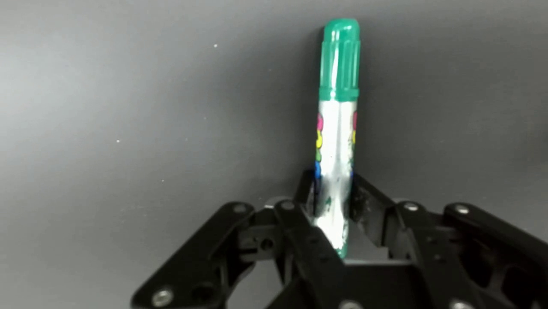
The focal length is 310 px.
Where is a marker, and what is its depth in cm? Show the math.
Location: (335, 129)
Opposite edges: (317, 136), (355, 139)
Size in pixels = √((355 - 317)² + (139 - 136)²) = 38 px
Real size ≈ 1.8 cm
Distance = focal length × real size / size in pixels = 310 × 1.8 / 38 = 14.7 cm
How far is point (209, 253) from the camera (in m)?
0.097
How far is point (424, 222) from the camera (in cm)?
11.2
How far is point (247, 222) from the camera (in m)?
0.114
